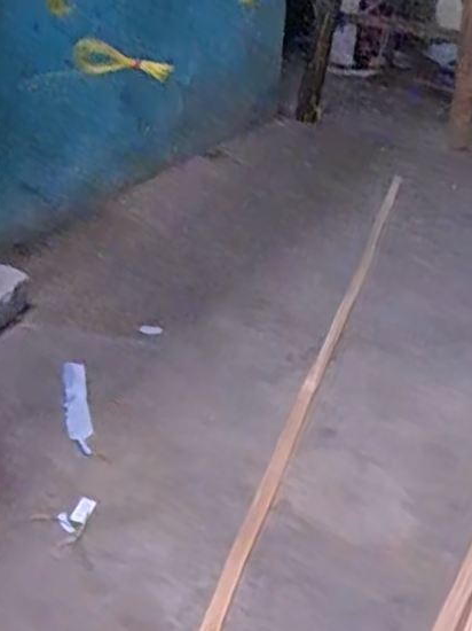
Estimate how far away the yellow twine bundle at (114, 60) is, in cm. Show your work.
Edges: (73, 50), (166, 81)
Actual size ≈ 9.8 cm
Size in pixels = √((166 − 73)² + (81 − 50)²) = 98 px
Focal length ≈ 850 px
Distance from the camera = focal length × actual size / size in pixels = 850 × 9.8 / 98 = 85.0 cm
